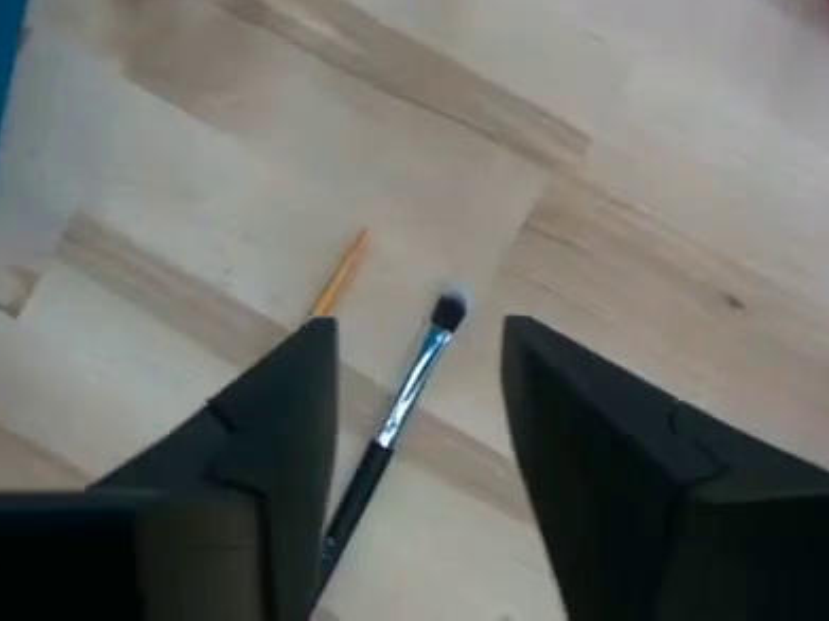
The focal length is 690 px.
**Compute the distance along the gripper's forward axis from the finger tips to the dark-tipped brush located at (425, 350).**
~3.8 inches

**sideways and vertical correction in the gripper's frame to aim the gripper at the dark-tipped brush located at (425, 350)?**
0.3 inches to the right and 2.2 inches down

